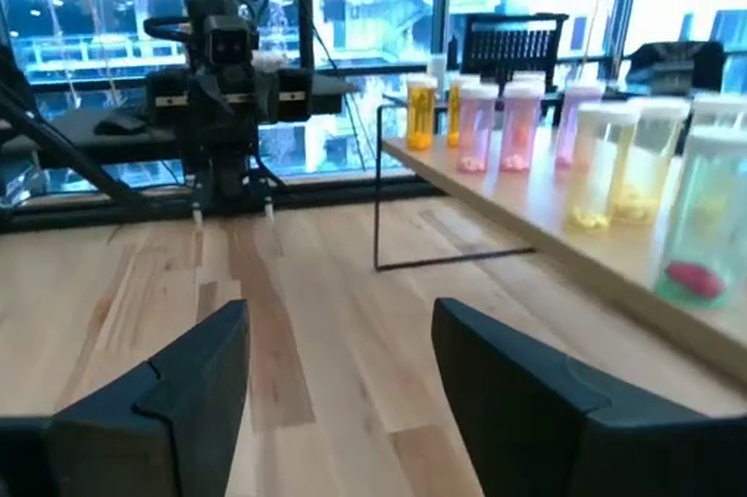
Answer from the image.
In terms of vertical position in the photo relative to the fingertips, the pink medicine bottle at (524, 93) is further up.
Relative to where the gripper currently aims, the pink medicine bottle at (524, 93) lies 14 cm to the right and 3 cm up.
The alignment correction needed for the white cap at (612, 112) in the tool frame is 14 cm to the right and 3 cm up.
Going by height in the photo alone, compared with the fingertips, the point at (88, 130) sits higher.
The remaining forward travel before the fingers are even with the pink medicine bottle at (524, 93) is 25 cm.
